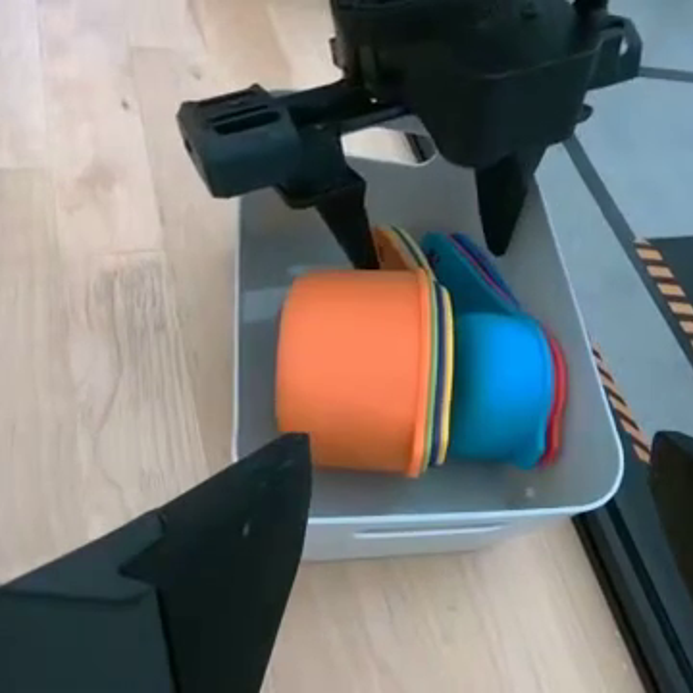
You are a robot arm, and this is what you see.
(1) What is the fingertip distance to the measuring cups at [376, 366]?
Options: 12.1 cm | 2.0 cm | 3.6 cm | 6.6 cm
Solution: 12.1 cm
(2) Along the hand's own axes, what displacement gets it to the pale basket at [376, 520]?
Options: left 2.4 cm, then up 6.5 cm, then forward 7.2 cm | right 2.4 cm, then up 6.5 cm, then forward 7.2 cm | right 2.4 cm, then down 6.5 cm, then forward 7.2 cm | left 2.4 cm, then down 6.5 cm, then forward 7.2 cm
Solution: left 2.4 cm, then down 6.5 cm, then forward 7.2 cm
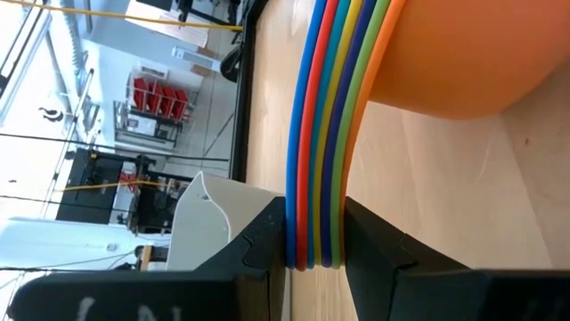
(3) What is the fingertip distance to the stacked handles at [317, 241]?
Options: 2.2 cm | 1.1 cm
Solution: 2.2 cm
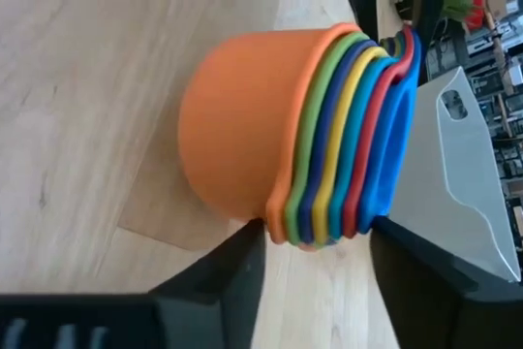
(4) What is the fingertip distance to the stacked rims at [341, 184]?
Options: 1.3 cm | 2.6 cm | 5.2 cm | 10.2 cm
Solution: 2.6 cm
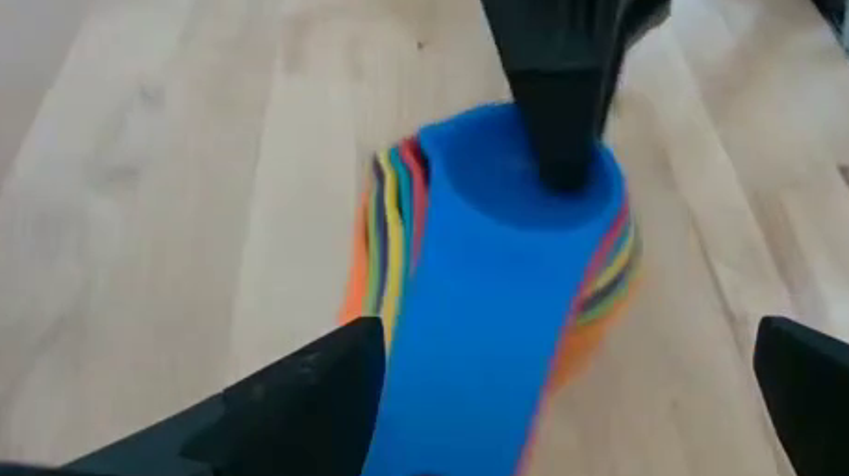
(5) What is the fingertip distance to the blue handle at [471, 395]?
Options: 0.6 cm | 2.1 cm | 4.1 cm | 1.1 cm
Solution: 2.1 cm
